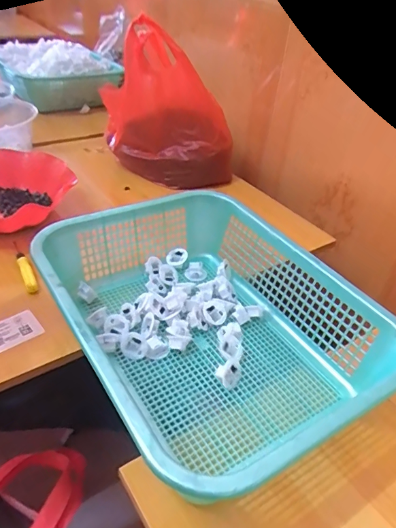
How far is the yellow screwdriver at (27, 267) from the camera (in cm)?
61.7
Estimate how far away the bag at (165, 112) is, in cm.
84.3
